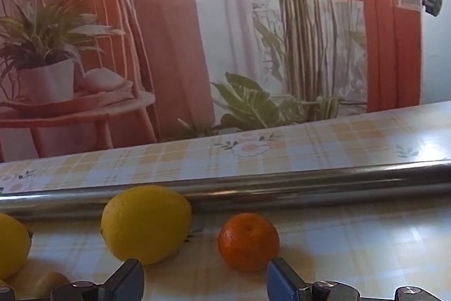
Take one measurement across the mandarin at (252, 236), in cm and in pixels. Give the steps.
Physical size: about 3.8 cm
Edge pixels: (228, 265), (268, 219)
Size in pixels = sqrt((268 - 228)^2 + (265 - 219)^2) = 61 px
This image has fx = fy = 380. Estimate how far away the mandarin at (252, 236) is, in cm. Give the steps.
Distance from the camera = focal length * physical size / size in pixels = 380 * 3.8 / 61 = 23.7 cm
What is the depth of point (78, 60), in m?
0.690
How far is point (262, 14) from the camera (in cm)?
59.4
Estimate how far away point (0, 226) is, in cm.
25.7
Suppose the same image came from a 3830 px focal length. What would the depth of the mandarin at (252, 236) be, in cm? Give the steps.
Distance from the camera = focal length * physical size / size in pixels = 3830 * 3.8 / 61 = 238.6 cm
